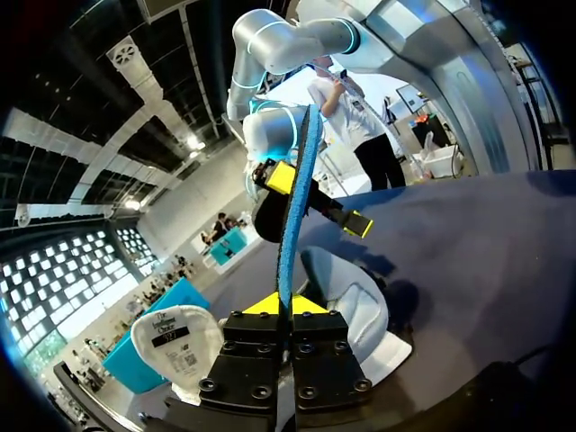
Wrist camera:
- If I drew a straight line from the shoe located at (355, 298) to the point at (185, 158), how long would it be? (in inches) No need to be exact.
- Roughly 298 in in a straight line.
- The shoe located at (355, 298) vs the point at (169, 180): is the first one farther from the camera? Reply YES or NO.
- NO
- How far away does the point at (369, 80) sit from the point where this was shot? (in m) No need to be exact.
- Estimated at 2.12 m.
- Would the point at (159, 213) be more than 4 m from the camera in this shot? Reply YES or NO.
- YES
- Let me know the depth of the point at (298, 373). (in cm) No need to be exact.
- Around 5 cm.
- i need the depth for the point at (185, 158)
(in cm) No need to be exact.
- Close to 620 cm.
